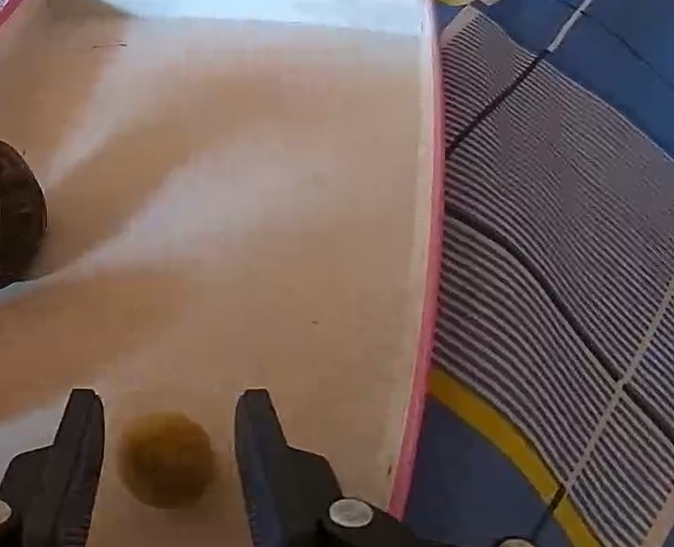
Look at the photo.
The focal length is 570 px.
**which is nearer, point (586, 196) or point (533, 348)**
point (533, 348)

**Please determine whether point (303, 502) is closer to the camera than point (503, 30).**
yes

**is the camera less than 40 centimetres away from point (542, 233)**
yes

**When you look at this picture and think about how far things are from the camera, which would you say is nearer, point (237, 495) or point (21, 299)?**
point (237, 495)

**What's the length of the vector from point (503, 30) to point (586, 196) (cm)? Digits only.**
8.9

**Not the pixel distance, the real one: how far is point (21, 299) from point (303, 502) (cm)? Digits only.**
12.3

